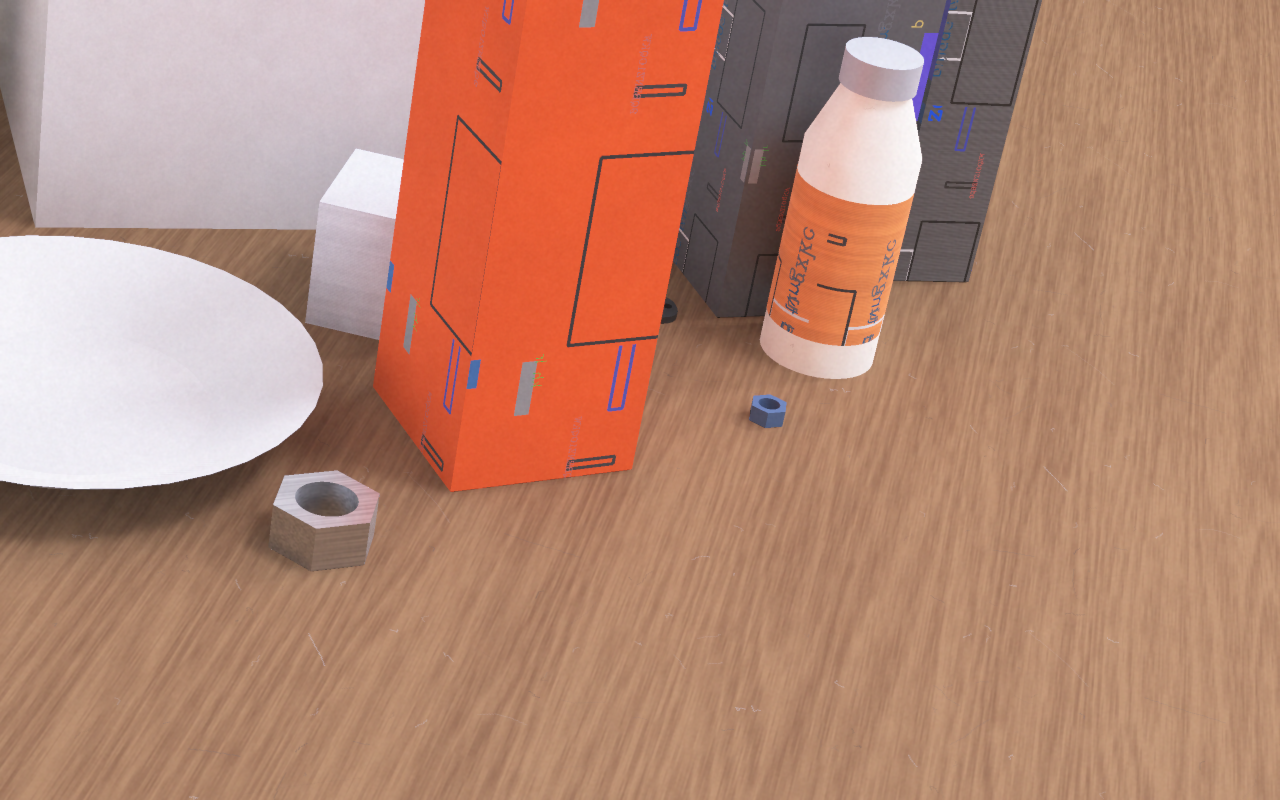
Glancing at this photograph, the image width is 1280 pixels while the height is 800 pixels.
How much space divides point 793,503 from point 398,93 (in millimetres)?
242

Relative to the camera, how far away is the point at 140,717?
761 mm

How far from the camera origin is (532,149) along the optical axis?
836 mm

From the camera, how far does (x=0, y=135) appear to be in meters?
1.076

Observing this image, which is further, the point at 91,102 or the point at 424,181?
the point at 91,102

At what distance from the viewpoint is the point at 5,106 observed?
109.9 centimetres

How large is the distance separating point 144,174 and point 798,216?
0.843ft

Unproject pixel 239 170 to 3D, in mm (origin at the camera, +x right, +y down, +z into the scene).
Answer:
(-159, -91, 1026)

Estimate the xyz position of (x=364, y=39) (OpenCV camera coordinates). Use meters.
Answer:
(-0.108, -0.141, 1.013)

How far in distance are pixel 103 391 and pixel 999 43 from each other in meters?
0.391

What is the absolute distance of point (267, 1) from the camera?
0.992 meters

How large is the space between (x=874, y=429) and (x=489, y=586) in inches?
7.87

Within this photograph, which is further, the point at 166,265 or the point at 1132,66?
the point at 1132,66

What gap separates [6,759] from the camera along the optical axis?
28.92 inches

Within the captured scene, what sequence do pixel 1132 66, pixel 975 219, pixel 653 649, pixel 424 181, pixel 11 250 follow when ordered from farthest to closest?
pixel 1132 66
pixel 975 219
pixel 11 250
pixel 424 181
pixel 653 649

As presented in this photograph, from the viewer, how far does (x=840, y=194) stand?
0.976 metres

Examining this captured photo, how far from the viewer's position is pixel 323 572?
0.841 m
